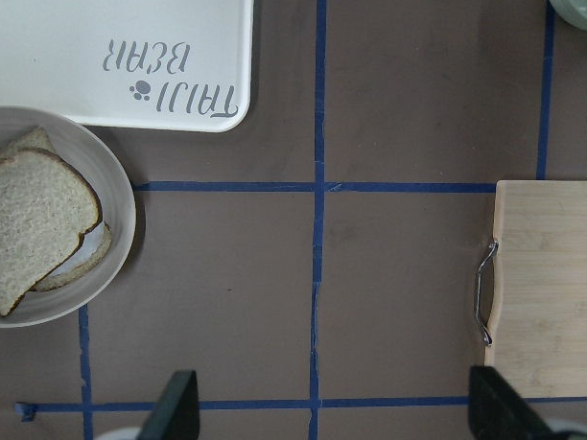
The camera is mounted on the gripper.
Seen from the camera, the spot at pixel column 186, row 213 lies at a depth of 46 centimeters.
Between the spot at pixel column 113, row 40 and the spot at pixel column 352, row 171, the distance is 27 centimeters.
Seen from the camera, the spot at pixel column 152, row 374 lies at a depth of 48 centimeters.
Along the camera's viewing axis, the spot at pixel column 113, row 40 is 44 centimeters out.
The estimated distance from the spot at pixel column 186, row 213 to the spot at pixel column 12, row 141 is 19 centimeters.
The segment joining the spot at pixel column 142, row 175 and the spot at pixel column 21, row 291 has a length of 16 centimeters.
The range from the camera to the spot at pixel column 142, row 175 is 46 centimeters.
The camera is separated from the spot at pixel column 12, row 141 by 45 centimeters.
